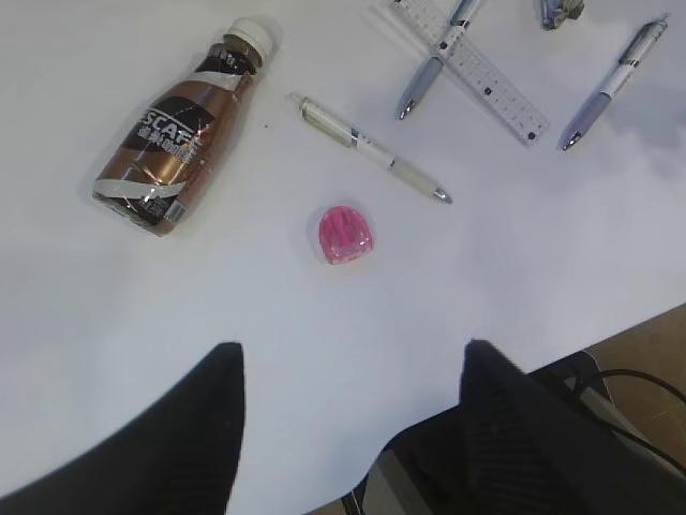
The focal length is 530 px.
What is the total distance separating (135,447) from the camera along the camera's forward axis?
3.04 inches

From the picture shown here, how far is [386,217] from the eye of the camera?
0.408m

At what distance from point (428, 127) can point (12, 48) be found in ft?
1.062

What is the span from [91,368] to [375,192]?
0.244 meters

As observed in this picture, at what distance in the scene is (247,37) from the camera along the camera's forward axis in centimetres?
37.8

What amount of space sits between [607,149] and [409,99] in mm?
164

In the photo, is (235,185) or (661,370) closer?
(235,185)

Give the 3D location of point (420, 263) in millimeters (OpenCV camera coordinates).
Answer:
(59, 18, 405)

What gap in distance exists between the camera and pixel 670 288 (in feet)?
1.366

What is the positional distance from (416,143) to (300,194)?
100 mm

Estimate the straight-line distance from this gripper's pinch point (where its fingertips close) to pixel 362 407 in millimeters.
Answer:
285

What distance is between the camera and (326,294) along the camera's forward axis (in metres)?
0.398

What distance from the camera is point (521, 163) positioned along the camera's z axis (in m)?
0.420

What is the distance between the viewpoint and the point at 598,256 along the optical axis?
1.362 feet

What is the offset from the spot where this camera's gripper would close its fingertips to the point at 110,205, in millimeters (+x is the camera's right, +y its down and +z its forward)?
(-153, -54, 223)

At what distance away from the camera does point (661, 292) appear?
41.5cm

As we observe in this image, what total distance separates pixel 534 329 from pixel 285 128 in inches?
9.70

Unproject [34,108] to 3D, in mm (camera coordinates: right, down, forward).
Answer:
(-232, -98, 400)

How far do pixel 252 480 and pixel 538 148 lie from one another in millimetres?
332

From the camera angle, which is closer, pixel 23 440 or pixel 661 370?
pixel 23 440

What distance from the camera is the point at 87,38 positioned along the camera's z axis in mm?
408

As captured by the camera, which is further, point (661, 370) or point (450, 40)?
point (661, 370)

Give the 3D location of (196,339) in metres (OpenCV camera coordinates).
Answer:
(-0.108, 0.073, 0.388)

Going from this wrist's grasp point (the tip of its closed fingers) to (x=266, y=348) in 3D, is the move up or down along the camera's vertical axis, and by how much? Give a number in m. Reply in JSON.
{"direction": "down", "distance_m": 0.049}

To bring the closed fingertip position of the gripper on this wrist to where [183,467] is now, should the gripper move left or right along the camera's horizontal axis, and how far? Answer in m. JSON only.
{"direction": "left", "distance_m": 0.026}
